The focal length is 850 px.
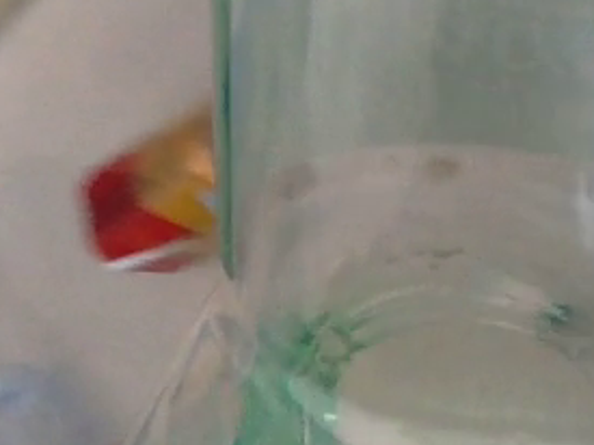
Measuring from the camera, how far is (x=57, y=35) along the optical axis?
551 mm

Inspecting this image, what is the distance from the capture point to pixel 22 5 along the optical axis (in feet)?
1.981

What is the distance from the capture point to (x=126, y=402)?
1.573 ft

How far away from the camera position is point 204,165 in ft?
1.187

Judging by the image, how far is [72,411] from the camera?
20.26 inches

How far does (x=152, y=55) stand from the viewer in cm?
48.1

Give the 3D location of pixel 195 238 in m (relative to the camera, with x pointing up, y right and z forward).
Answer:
(-0.007, -0.044, 0.391)

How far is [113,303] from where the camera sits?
49.2 cm

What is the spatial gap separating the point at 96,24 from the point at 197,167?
7.88 inches

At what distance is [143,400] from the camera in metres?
0.470

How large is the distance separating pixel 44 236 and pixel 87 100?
8.9cm

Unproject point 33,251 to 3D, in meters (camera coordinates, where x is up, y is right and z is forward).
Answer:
(-0.017, -0.161, 0.552)

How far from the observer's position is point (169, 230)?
386 millimetres

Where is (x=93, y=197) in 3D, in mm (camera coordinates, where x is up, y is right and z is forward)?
(12, -92, 407)
